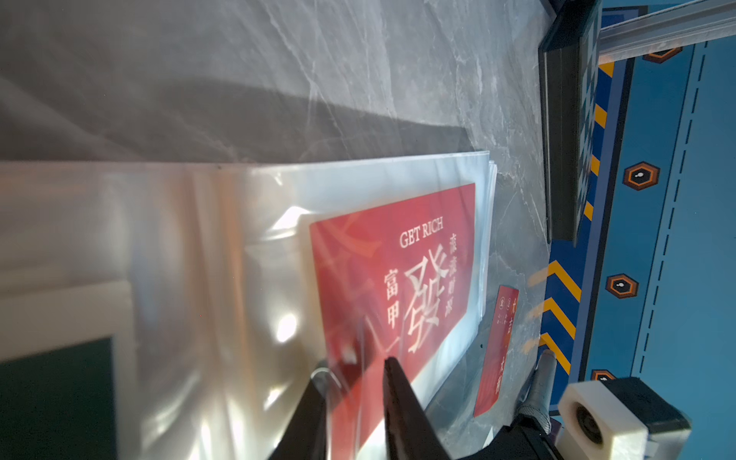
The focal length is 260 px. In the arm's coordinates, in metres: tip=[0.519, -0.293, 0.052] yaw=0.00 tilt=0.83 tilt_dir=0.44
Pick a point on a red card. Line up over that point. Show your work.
Red card: pixel (507, 299)
Where the gripper would land: (344, 360)
Gap right in the picture ≈ 0.288 m
Gap up in the picture ≈ -0.070 m, after correcting for the viewing angle (in raw pixels, the point is above the landing spot)
Picture right, in the arm's axes = (cos(yaw), sin(yaw)) = (cos(0.00), sin(0.00)) = (1.000, 0.000)
Picture up, in the arm's axes = (-sin(yaw), cos(yaw)) = (0.000, 1.000)
Move = gap right × picture right + gap up × picture up = 0.288 × (1.000, 0.000) + (-0.070) × (0.000, 1.000) = (0.288, -0.070) m
New position = tip + move = (0.519, -0.293) + (0.288, -0.070) = (0.807, -0.363) m
Length of the move = √(0.288² + (-0.070)²) = 0.296 m
Lined up before the move (within 0.02 m)? 0.296 ≥ 0.02, so no
